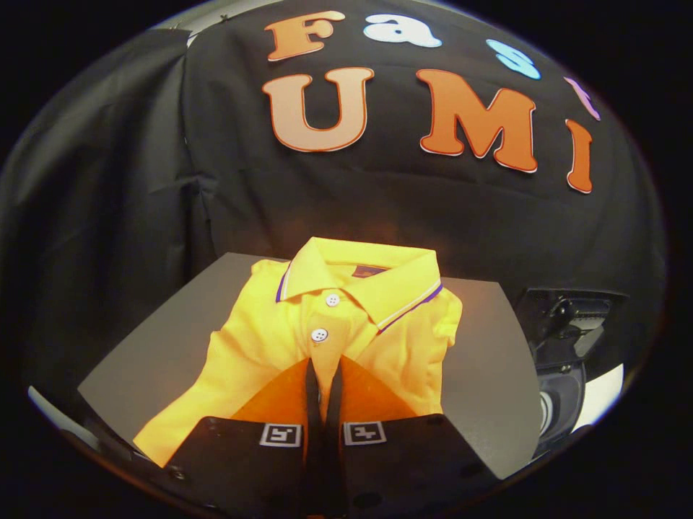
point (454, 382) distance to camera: 0.18 meters.
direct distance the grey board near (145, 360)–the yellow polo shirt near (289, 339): 0.18 meters.
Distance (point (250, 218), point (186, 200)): 0.25 meters.
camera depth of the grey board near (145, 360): 0.16 meters.
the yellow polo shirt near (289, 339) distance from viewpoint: 0.18 meters.
